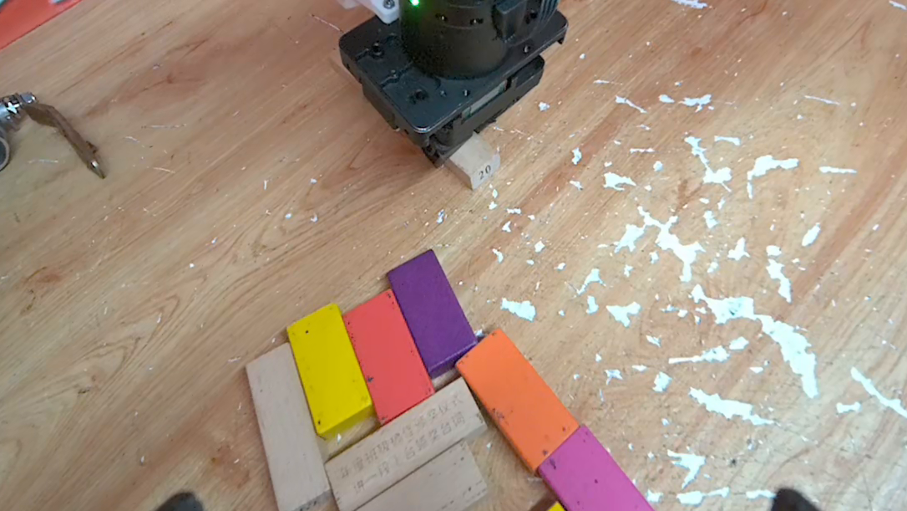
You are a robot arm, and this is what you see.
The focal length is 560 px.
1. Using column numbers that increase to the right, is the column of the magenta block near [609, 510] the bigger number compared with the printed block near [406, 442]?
Yes
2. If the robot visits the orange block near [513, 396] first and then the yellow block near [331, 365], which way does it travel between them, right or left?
Left
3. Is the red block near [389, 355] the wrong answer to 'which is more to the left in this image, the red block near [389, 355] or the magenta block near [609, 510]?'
No
